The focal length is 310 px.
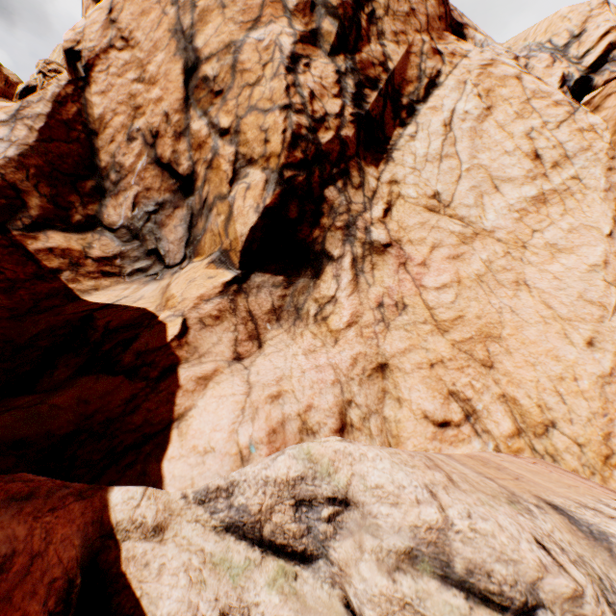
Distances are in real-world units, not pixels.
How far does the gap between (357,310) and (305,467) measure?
575 cm

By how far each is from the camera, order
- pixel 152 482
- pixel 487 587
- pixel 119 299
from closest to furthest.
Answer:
pixel 487 587 → pixel 152 482 → pixel 119 299

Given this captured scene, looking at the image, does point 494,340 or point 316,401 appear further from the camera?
point 494,340

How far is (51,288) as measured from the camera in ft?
34.7

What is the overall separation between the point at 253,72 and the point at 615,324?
47.3ft

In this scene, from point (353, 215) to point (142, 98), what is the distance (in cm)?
1042

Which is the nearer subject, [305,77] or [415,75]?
[305,77]

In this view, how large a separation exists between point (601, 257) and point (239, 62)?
1433 cm

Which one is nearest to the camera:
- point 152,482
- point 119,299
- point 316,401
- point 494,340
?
point 152,482

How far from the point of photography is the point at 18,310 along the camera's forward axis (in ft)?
31.4

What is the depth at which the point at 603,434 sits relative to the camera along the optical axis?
8070 millimetres

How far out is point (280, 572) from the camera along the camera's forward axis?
4.76 meters

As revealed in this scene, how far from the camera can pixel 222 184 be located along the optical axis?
11195 millimetres

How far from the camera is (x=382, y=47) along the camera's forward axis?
41.5ft

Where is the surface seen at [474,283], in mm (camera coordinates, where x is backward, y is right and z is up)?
(-10328, 5600, 823)

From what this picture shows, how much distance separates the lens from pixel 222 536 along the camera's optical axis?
16.2ft

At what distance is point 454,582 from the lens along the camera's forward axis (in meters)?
3.84

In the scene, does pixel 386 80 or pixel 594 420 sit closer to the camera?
pixel 594 420

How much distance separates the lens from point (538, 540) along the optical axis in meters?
4.02

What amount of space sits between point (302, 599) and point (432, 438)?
194 inches

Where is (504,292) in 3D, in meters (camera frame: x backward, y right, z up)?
(-10.26, 6.56, 0.53)

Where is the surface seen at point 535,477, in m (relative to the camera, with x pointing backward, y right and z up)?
(-5.76, 4.26, -3.18)

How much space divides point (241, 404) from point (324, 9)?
1448 centimetres
